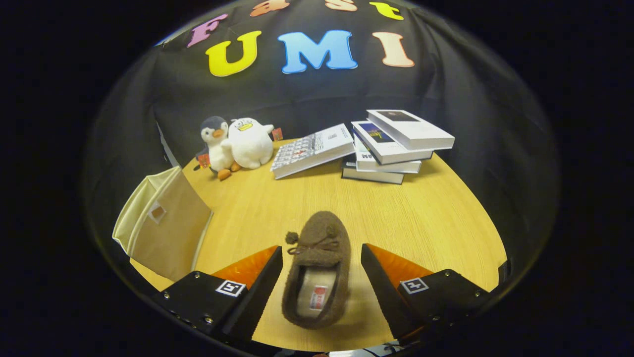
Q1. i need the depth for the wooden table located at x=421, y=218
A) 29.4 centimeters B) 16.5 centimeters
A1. A) 29.4 centimeters

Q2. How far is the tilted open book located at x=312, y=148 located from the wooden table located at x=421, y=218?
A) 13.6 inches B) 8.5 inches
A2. A) 13.6 inches

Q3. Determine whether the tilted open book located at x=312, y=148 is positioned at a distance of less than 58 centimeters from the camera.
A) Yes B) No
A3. A) Yes

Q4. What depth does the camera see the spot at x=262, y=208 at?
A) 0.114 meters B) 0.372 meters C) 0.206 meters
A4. B) 0.372 meters

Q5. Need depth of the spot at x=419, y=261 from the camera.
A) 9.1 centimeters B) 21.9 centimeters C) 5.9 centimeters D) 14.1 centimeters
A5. B) 21.9 centimeters

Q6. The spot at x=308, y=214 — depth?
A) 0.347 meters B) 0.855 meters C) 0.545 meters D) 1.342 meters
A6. A) 0.347 meters

